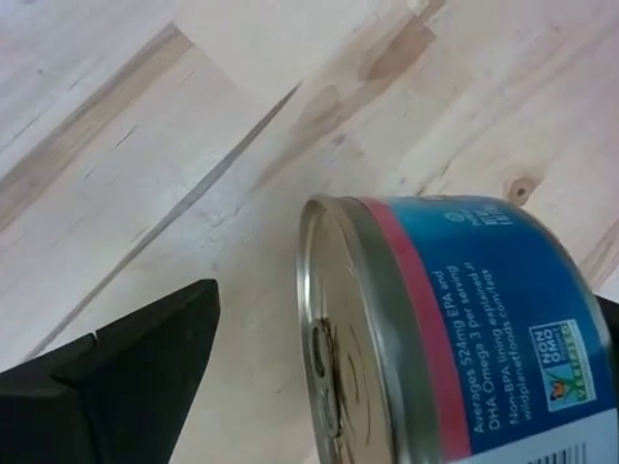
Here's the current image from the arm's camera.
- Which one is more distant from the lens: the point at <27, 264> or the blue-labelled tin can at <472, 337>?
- The point at <27, 264>.
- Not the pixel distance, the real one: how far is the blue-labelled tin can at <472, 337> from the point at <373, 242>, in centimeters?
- ~2.2 centimeters.
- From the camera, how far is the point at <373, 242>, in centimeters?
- ~7.3 centimeters.
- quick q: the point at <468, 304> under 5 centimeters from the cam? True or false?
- False.
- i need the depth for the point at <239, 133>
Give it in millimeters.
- ~141 millimeters.
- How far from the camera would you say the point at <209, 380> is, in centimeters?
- ~13.7 centimeters.
